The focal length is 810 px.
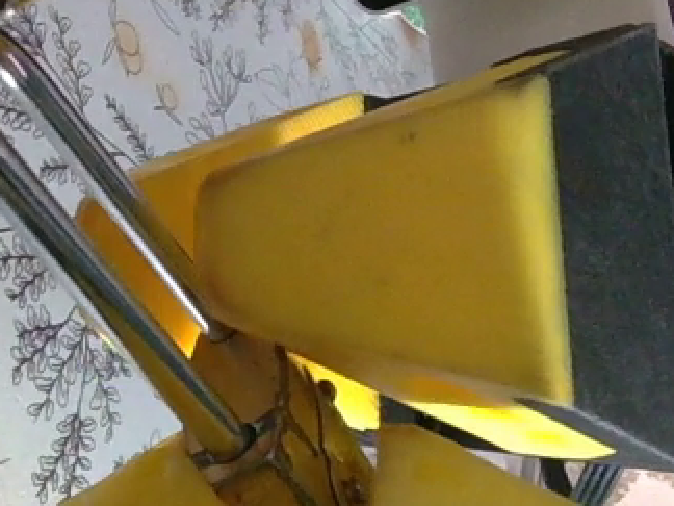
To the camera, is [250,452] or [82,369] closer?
[250,452]

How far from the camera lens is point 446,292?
82 millimetres

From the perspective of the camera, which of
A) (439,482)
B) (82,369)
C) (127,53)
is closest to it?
(439,482)

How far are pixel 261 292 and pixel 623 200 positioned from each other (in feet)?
0.15

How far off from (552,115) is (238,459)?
48 millimetres

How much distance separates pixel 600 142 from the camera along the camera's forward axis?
93 mm

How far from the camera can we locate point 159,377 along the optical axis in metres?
0.09

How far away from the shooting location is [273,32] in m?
0.28

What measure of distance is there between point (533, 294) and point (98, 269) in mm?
43

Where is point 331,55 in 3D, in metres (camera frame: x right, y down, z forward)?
(-0.002, -0.083, 0.334)

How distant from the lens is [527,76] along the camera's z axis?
0.09m

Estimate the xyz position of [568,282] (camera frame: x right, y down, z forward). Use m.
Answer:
(0.024, 0.003, 0.084)

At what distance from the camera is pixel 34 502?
14.8 cm

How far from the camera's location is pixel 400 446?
0.09 meters

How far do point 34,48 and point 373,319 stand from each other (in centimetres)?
11.5

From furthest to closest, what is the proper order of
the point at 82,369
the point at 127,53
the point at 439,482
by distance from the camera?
the point at 127,53
the point at 82,369
the point at 439,482

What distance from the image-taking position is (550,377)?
0.08 m

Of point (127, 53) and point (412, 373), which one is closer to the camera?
point (412, 373)

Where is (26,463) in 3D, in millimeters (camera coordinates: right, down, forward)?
(-56, 37, 147)

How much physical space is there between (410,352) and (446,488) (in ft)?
0.04

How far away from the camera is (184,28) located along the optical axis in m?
0.22

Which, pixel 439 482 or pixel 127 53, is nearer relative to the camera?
pixel 439 482

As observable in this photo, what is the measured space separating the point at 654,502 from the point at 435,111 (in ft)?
2.29
